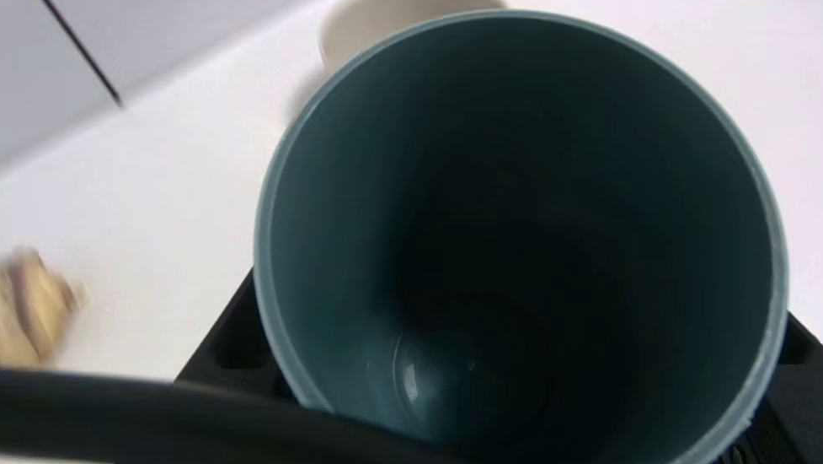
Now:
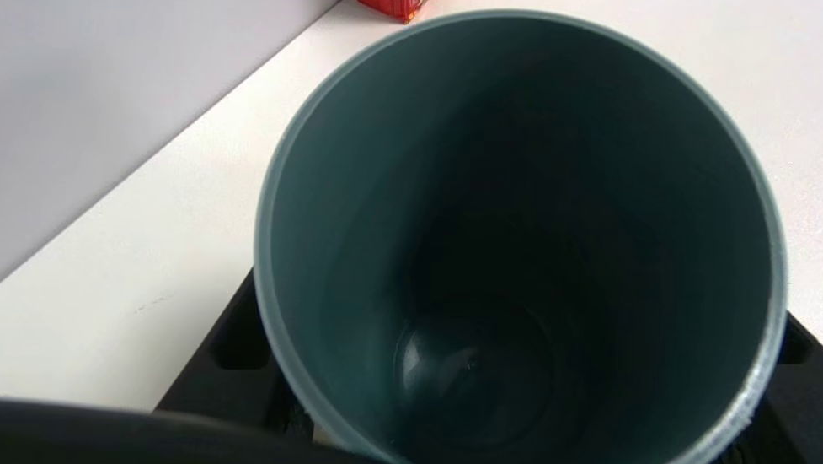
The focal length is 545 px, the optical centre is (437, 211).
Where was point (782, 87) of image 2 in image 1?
out of view
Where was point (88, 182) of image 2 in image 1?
[248, 18]
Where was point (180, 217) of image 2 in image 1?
[293, 39]
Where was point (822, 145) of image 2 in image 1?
[683, 10]
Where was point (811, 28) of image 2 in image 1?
out of view
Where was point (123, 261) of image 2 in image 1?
[260, 56]
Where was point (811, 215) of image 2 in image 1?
[665, 41]
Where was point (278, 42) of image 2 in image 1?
out of view
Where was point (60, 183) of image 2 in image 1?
[235, 12]
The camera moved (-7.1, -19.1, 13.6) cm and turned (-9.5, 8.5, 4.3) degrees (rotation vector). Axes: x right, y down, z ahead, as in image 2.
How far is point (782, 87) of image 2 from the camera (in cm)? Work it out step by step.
In image 1: out of view, so can't triangulate
Depth: about 26.5 cm
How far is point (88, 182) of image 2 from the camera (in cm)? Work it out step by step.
In image 1: (248, 18)
Lens distortion: small
Corrected for the turn = (248, 18) rotated by (9.5, -8.5, -4.3) degrees = (112, -89)
Disparity in y = -89 - 182 = -271 px
Pixels from centre = -89 - 211 = -300 px
Depth = (focal length * move down - pixels from centre * move ahead) / disparity = (545 * (-19.1) - (-300) * 13.6) / (-271) = (-10409.5 - (-4080)) / (-271) = -6329.5 / (-271) = 23.4 cm
